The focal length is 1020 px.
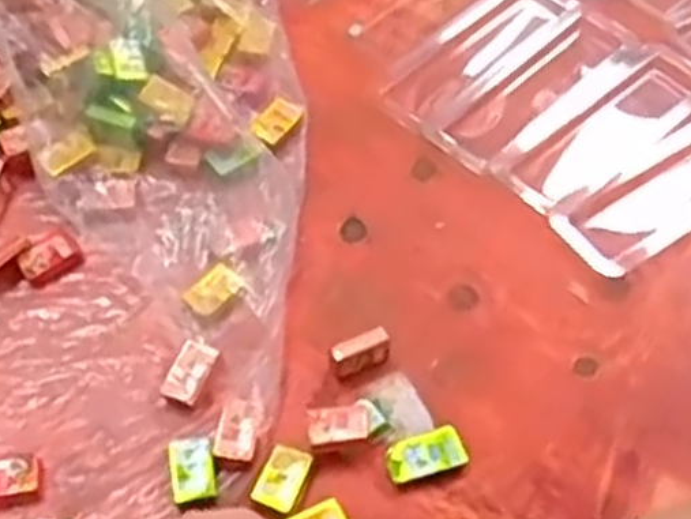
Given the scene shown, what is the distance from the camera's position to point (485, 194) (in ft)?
1.626

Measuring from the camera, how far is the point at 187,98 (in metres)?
0.495

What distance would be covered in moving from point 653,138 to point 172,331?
0.884ft

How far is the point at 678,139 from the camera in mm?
530

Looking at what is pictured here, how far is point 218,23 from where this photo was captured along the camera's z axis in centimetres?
54.8

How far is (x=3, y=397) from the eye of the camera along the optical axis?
439 mm

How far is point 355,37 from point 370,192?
10.7cm

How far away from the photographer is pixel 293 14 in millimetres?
570

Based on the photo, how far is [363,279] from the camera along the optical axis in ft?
1.560

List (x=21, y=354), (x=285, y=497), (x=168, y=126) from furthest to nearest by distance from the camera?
1. (x=168, y=126)
2. (x=21, y=354)
3. (x=285, y=497)

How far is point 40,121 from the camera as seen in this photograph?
0.490 meters

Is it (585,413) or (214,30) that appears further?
(214,30)

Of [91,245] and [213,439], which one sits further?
[91,245]

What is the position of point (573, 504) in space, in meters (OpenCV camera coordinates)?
(0.093, 0.100, 0.416)

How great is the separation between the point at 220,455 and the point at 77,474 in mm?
58

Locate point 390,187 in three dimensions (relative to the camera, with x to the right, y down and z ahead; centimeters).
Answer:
(2.2, -3.6, 50.3)

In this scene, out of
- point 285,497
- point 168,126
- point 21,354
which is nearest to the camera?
point 285,497

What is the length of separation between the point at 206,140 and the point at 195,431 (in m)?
0.146

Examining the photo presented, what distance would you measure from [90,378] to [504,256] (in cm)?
19.4

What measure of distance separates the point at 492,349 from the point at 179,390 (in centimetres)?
13.7

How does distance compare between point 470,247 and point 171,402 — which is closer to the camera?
point 171,402

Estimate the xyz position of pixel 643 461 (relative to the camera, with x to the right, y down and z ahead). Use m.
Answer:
(0.124, 0.084, 0.424)

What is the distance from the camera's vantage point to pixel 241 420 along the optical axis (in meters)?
0.421
